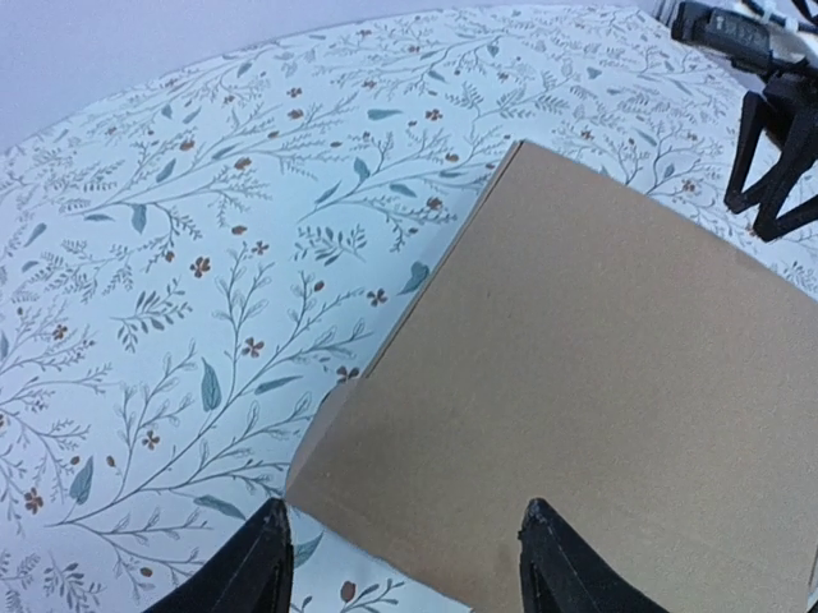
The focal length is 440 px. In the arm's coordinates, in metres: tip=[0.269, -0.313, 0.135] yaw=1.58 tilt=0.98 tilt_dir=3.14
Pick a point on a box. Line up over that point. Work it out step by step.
Box: pixel (594, 358)
Where the gripper would land: (403, 530)
Error right in the picture ≈ 0.085 m
Error up in the picture ≈ 0.069 m
Picture right, in the arm's axes = (cos(yaw), sin(yaw)) = (cos(1.58), sin(1.58)) = (-0.009, 1.000)
Picture up, in the arm's axes = (-sin(yaw), cos(yaw)) = (-1.000, -0.009)
Move = error right × picture right + error up × picture up = 0.085 × (-0.009, 1.000) + 0.069 × (-1.000, -0.009) = (-0.070, 0.084) m
Goal = tip + move = (0.269, -0.313) + (-0.070, 0.084) = (0.199, -0.229) m
Distance to move = √((-0.070)² + 0.084²) = 0.109 m
Lined up already (within 0.02 m)? 0.109 ≥ 0.02, so no
